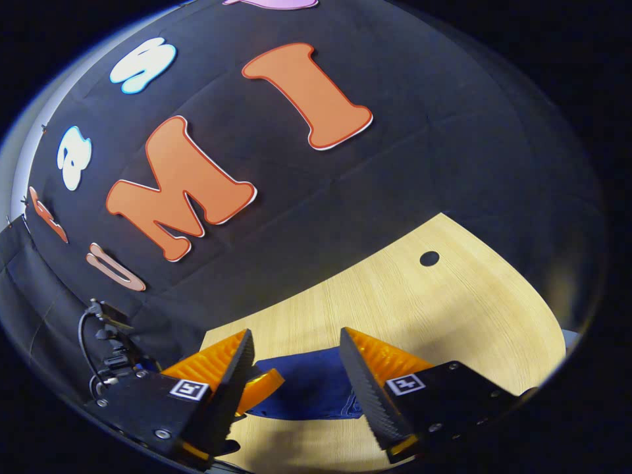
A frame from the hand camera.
The distance from the camera to the point at (247, 146) is 37.1 centimetres.
Between the point at (176, 110) and the point at (307, 257), the distance is 53.7 centimetres.
Between the point at (431, 182) and the point at (321, 123), the one that lies farther from the camera is the point at (431, 182).
From the lens, the point at (162, 140) is about 31.2 centimetres away.
The distance between the camera and the point at (176, 110) comes out to 28.2 centimetres.
The point at (307, 257) is at a depth of 59.3 centimetres.
